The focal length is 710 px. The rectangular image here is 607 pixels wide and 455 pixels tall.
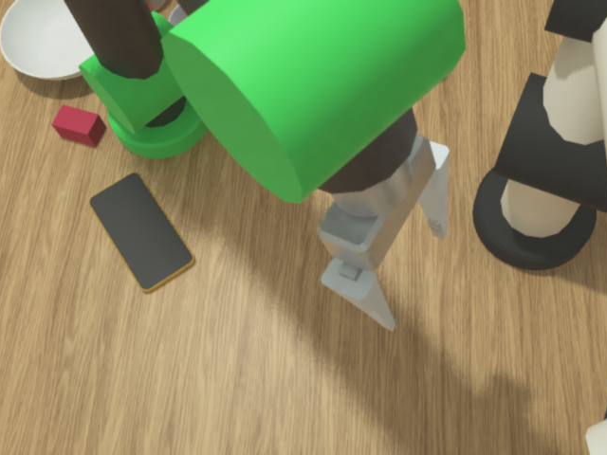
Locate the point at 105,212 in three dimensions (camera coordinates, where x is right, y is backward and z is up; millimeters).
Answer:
(-249, -899, 19)

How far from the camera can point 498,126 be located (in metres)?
0.911

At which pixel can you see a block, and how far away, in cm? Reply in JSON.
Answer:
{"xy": [79, 125], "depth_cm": 92.7}

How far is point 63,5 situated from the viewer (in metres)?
1.030

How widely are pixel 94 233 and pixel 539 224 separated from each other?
539 millimetres

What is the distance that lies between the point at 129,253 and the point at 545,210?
1.612 feet

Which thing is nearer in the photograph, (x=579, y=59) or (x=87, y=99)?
(x=579, y=59)

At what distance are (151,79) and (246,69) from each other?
566 mm

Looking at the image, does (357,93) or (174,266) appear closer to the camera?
(357,93)

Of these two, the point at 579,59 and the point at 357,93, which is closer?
the point at 357,93

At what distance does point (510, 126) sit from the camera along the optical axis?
0.654 metres

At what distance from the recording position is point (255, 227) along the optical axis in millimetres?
882

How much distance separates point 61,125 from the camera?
0.929 meters

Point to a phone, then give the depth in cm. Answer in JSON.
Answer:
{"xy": [141, 232], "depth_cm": 88.3}

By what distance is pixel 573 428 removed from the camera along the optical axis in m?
0.754

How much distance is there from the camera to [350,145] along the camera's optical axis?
0.328 m

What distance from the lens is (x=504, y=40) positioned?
96.4 centimetres

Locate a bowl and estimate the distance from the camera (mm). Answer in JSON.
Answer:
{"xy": [43, 40], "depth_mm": 1024}

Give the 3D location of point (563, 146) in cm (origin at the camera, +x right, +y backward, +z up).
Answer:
(24.0, -64.3, 7.5)

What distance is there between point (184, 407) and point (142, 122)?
0.339 m
